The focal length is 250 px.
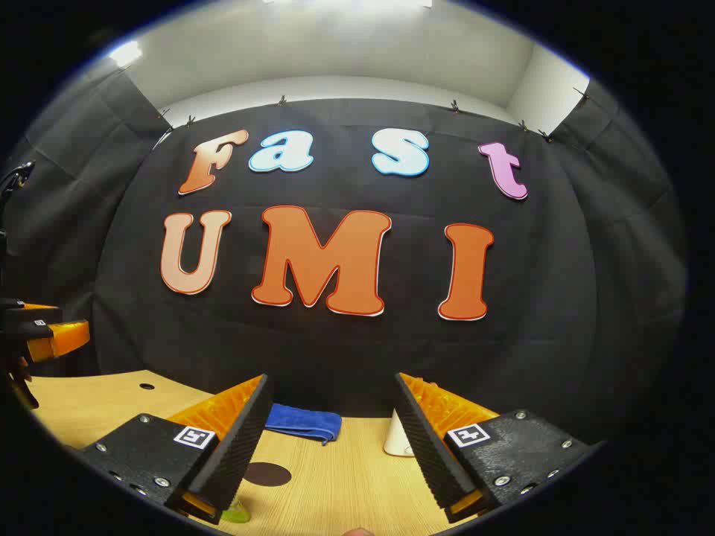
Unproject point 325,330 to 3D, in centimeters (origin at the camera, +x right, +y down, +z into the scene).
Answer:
(-7.7, 17.4, 56.0)

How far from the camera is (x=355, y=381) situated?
544mm

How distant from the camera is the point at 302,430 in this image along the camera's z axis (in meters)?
0.421

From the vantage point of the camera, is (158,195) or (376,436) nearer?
(376,436)

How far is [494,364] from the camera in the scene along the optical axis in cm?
54.3

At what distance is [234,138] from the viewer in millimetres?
670

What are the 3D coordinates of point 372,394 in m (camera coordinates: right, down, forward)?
(0.047, 0.372, 0.541)

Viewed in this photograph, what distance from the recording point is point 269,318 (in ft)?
1.853

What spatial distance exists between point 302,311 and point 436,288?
0.337 meters

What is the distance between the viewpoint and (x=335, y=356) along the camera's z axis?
1.808ft

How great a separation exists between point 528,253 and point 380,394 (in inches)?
24.31

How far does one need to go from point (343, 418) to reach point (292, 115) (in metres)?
1.132

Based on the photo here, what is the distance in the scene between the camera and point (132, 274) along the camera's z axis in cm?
55.9

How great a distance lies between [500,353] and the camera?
1.794 feet

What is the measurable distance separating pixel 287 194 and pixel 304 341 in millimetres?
450

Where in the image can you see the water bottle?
(237, 512)

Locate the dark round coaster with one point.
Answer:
(267, 474)
